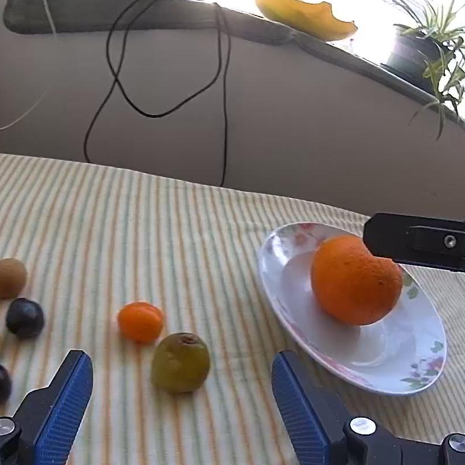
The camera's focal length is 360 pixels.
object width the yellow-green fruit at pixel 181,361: 3 cm
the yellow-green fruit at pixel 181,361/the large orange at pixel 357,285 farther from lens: the large orange
